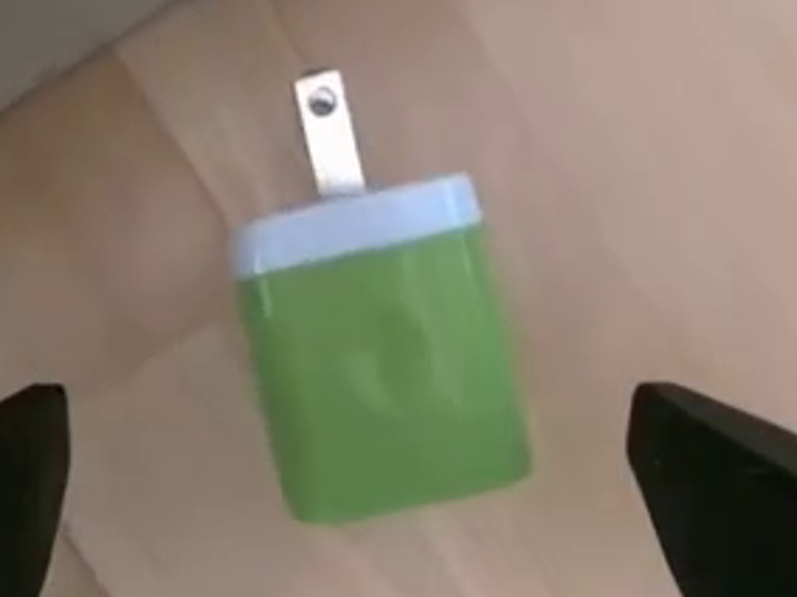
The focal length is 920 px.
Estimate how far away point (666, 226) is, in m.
0.138
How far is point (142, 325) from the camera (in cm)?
14.0
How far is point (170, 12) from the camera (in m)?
0.140
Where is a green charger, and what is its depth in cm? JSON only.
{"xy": [384, 342], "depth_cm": 11.2}
